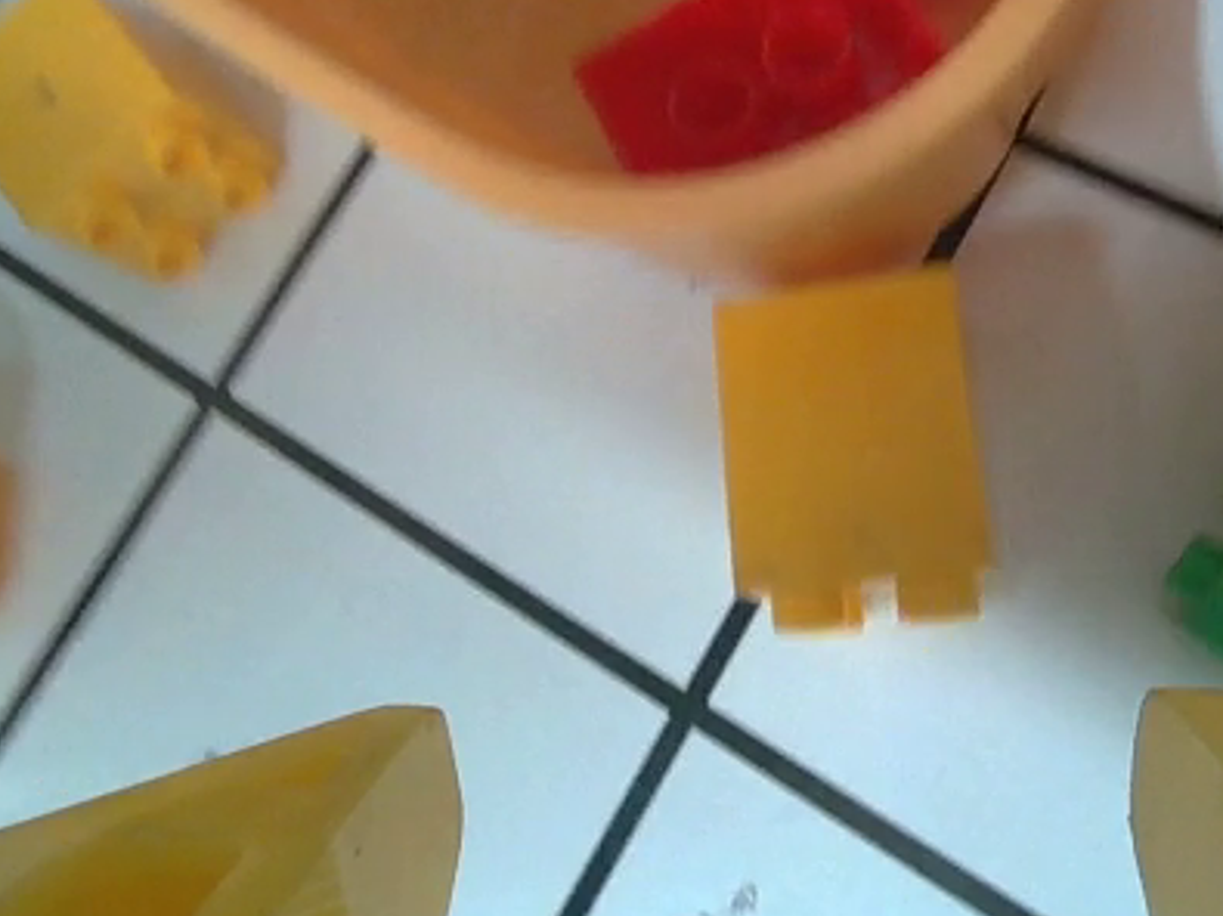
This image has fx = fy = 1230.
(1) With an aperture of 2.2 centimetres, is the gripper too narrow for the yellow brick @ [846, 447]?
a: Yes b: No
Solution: a
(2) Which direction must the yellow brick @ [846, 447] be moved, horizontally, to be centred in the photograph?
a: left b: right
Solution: a
